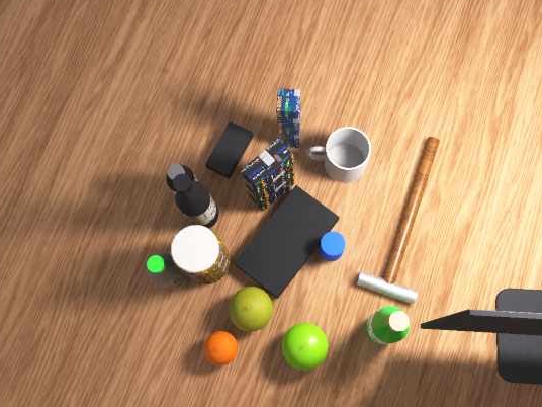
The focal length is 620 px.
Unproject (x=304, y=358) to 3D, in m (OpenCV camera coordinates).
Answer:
(0.059, 0.271, 1.091)

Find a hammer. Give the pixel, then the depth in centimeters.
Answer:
(403, 233), 118.2 centimeters

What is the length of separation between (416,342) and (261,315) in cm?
29.5

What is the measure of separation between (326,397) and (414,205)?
0.395 m

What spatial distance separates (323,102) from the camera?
1.281 metres

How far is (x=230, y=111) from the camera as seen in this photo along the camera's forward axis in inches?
50.67

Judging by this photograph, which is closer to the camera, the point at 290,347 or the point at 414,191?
the point at 290,347

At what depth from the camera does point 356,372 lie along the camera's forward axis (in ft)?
3.773

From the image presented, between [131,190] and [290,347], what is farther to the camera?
[131,190]

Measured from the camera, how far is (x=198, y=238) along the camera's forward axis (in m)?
1.068

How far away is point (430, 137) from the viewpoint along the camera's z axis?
1229 millimetres

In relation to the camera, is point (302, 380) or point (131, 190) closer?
point (302, 380)

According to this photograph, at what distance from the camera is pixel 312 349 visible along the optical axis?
3.579 ft

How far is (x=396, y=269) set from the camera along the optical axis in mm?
1168

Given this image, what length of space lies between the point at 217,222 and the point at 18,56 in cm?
57.4

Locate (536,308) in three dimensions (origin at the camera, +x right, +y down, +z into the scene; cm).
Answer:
(49.1, 19.4, 115.1)

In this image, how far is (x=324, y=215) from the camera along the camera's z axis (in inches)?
46.92

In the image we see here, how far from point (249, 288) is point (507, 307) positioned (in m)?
0.479

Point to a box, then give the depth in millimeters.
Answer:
(286, 241), 1183 millimeters
